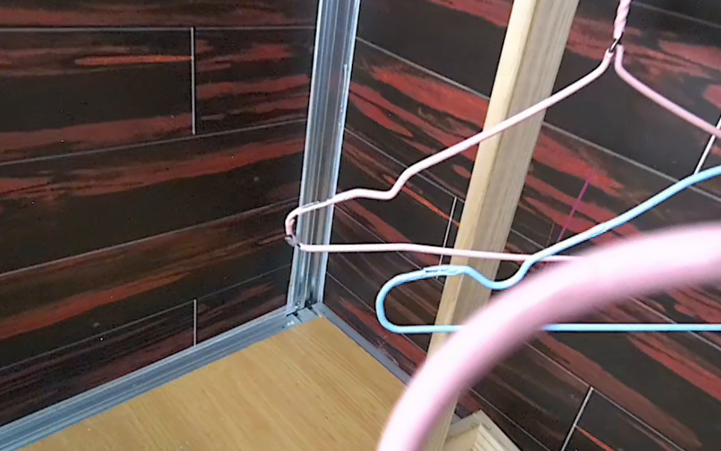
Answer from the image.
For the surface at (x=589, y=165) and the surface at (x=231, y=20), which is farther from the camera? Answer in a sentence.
It's the surface at (x=231, y=20).

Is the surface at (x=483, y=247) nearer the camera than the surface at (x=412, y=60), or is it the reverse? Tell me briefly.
Going with the surface at (x=483, y=247).

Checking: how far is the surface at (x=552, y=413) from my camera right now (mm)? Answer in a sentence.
I'd estimate 626 millimeters.

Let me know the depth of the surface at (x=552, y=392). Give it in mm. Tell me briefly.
Around 623 millimeters.

